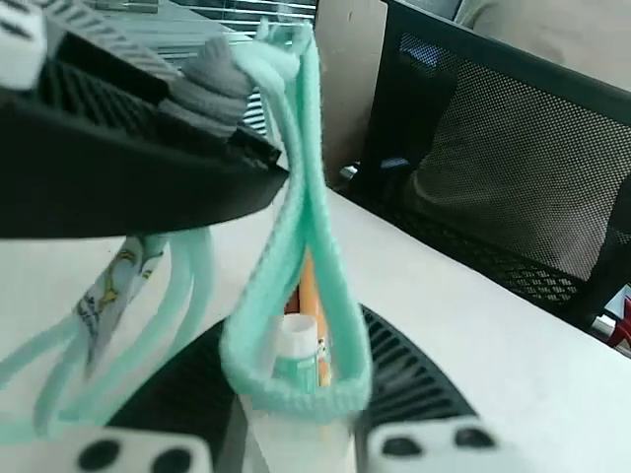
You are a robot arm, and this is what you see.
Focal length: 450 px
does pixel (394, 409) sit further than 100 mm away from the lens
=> Nope.
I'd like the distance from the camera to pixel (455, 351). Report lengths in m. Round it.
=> I'd estimate 0.39 m.
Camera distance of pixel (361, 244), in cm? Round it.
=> Roughly 48 cm.
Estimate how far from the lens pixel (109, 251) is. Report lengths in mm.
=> 391 mm or so.
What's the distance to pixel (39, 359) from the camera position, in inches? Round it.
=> It's roughly 12 in from the lens.
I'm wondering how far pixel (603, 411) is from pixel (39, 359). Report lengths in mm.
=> roughly 431 mm
